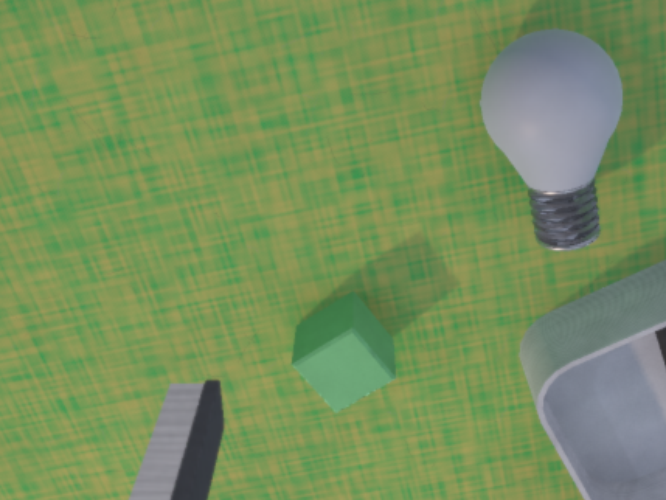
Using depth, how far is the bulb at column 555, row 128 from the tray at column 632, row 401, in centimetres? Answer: It comes to 17.3 cm.
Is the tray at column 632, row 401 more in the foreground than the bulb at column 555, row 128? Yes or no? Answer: no
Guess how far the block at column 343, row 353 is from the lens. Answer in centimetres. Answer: The block at column 343, row 353 sits about 31.6 cm away.
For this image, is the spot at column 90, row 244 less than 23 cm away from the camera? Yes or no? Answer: no
